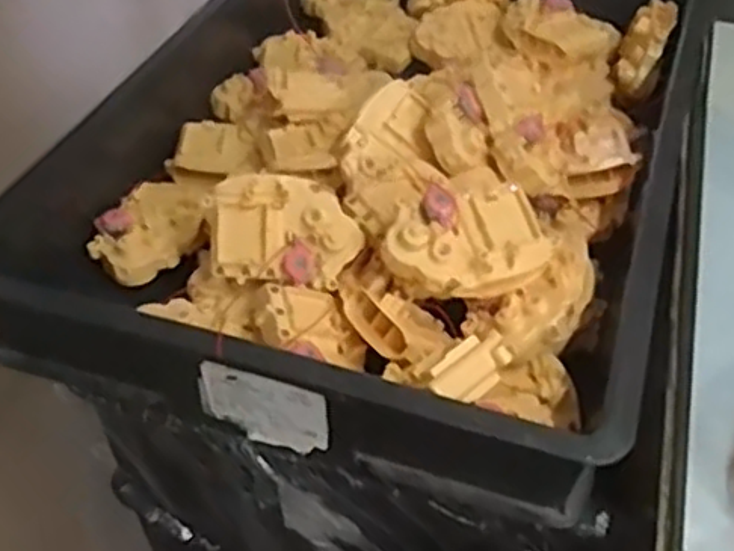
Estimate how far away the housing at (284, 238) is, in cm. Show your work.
Endpoints: (207, 232), (363, 232)
Real size ≈ 10.1 cm
Size in pixels = 363 - 207 = 156 px
Focal length ≈ 890 px
Depth = focal length * real size / size in pixels = 890 * 10.1 / 156 = 57.6 cm
